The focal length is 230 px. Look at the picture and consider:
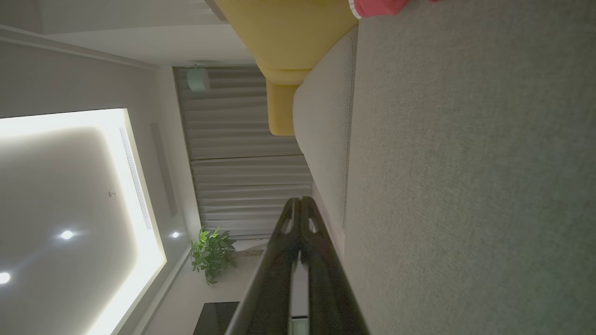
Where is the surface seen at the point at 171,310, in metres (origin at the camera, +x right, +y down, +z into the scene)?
(-1.618, 1.583, 2.875)

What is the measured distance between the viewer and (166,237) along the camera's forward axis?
345.7 centimetres

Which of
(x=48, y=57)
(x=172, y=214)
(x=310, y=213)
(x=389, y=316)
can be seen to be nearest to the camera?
(x=310, y=213)

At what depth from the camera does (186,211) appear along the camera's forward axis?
3950 mm

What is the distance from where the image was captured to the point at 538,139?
0.328ft

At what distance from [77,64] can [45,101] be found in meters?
0.633

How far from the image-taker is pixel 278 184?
3.992 m

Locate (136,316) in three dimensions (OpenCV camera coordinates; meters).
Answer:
(-1.933, 1.551, 2.655)

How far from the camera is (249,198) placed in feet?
13.253

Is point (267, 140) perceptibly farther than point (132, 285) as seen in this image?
Yes

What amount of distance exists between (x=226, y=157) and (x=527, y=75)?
391.0cm

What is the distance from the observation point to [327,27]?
1.931ft

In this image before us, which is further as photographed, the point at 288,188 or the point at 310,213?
the point at 288,188

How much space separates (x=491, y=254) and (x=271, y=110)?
2821 millimetres

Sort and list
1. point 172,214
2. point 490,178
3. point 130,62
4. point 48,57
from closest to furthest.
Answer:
point 490,178 < point 48,57 < point 130,62 < point 172,214

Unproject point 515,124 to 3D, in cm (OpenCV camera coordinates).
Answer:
(10.8, -3.1, 11.0)

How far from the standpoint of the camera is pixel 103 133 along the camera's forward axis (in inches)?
88.57

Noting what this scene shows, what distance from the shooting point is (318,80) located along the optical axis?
0.795 meters

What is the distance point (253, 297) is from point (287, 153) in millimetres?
3810

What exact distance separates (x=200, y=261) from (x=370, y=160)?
143.30 inches

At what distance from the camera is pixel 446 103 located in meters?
0.155

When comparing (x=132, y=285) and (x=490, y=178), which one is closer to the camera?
(x=490, y=178)

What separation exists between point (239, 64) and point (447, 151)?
365.9 centimetres
